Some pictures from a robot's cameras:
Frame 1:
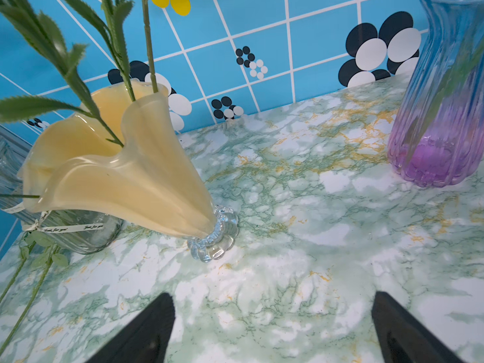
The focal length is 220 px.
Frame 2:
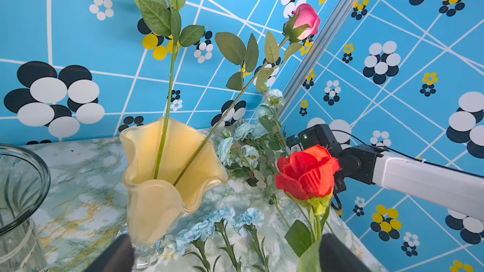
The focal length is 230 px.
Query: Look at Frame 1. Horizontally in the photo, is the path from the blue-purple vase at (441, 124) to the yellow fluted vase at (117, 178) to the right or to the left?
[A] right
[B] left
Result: [B]
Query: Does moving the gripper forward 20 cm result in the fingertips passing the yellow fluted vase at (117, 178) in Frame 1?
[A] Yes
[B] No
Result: [A]
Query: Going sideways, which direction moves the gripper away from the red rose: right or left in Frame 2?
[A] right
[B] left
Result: [B]
